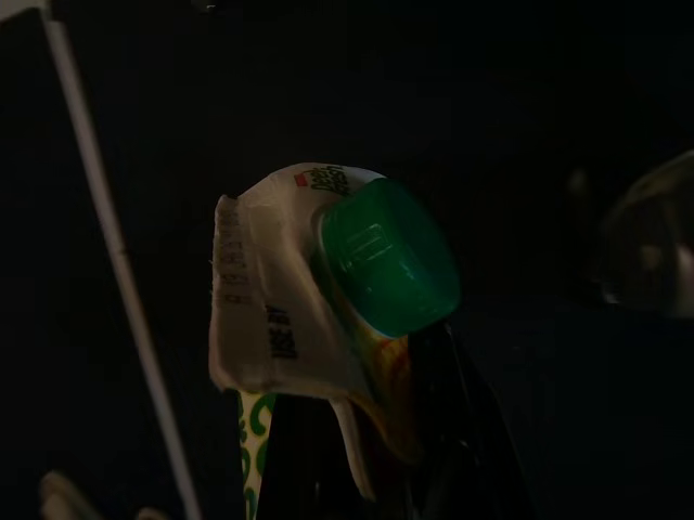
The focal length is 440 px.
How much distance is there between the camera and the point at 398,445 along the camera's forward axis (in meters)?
0.064

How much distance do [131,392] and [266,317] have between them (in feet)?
1.292

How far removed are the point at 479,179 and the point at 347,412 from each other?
1.093ft

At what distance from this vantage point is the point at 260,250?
0.075 meters

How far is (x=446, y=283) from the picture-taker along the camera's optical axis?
7.0cm

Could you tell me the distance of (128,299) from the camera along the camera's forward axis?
15.66 inches

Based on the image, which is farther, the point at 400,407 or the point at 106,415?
the point at 106,415

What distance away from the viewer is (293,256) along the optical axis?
0.074 metres

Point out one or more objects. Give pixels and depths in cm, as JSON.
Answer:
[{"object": "green screw cap", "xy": [385, 258], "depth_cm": 6.6}]

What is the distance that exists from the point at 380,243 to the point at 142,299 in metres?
0.394

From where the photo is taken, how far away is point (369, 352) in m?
0.070

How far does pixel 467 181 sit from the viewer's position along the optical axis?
0.367 meters

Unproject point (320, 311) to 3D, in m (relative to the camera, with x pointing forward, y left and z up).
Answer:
(0.069, 0.005, -0.008)

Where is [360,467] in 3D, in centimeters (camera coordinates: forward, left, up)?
(6.2, -0.1, -3.0)

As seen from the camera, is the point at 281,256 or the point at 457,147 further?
the point at 457,147

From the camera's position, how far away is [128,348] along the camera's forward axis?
39.4 cm

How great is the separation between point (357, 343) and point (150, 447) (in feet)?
1.315
